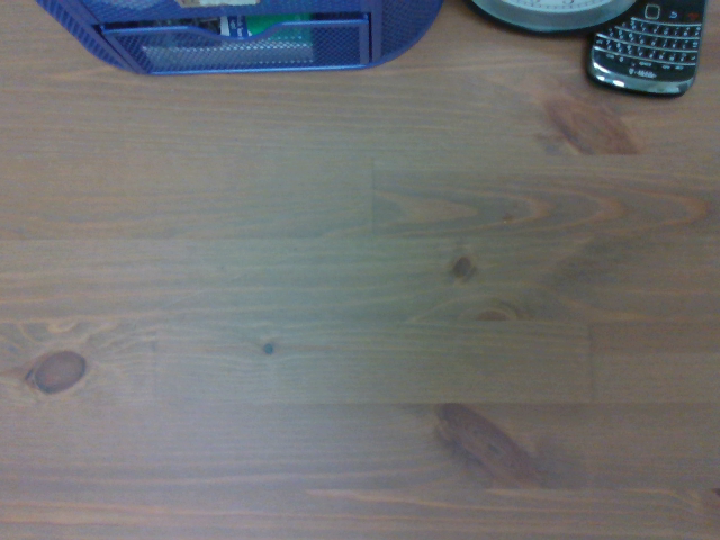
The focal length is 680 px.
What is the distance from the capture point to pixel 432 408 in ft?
1.27

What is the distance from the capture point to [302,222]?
40.0cm

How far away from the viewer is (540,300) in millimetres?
393

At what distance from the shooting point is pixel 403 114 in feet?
1.33

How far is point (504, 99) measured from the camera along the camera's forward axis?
1.327 feet

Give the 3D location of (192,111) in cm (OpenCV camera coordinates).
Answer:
(-10.0, -9.0, 40.7)

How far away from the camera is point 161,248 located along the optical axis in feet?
1.31

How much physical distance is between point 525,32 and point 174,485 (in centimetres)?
33.2

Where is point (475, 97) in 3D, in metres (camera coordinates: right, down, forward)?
(0.067, -0.099, 0.405)

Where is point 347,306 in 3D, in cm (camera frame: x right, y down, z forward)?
(-0.8, 2.5, 39.5)

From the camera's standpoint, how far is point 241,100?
407 millimetres

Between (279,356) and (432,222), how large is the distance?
11.8cm

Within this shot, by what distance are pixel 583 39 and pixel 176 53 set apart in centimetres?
23.6

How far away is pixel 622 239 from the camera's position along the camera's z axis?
39.6 cm

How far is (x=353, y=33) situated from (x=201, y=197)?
0.420 ft

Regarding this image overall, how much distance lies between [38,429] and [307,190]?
205 millimetres

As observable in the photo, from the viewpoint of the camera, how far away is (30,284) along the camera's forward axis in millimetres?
399

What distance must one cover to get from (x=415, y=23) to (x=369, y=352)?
18.8 centimetres
